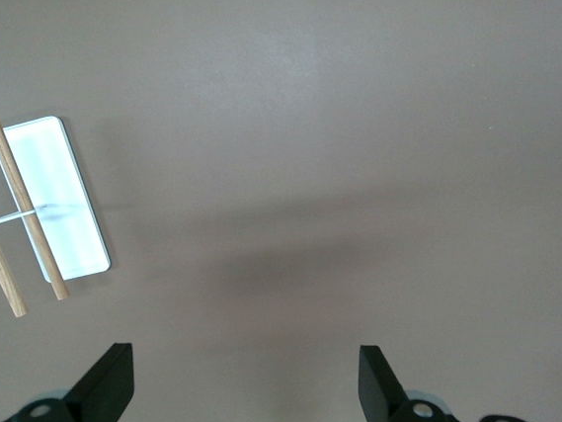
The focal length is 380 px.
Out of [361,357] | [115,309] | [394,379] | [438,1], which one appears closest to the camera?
[394,379]

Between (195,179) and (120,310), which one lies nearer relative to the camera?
(195,179)

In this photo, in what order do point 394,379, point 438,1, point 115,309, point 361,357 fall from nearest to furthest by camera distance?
1. point 394,379
2. point 361,357
3. point 438,1
4. point 115,309

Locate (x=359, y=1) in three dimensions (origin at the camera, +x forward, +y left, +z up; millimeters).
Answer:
(493, -101, 272)

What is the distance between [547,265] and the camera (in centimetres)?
58.7

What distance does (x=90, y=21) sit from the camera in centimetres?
49.7

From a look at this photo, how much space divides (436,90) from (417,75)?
3.3 centimetres

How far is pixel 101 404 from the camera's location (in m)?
0.121

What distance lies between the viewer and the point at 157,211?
0.562 meters

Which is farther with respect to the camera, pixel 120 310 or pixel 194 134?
pixel 120 310

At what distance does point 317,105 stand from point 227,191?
6.90 inches

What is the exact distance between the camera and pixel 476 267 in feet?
1.926

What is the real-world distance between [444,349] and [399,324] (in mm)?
89

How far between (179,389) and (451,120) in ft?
1.971

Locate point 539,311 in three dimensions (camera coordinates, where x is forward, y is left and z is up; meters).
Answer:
(0.606, -0.406, -0.158)

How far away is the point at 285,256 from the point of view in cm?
58.1

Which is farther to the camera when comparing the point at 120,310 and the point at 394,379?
the point at 120,310

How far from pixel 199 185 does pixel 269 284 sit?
18.5 cm

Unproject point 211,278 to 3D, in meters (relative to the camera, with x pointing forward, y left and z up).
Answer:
(0.590, 0.107, -0.103)

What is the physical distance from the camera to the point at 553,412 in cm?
65.3

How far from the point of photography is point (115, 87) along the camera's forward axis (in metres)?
0.517

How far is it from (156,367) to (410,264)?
0.442m

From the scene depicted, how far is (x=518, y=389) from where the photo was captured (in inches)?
25.25
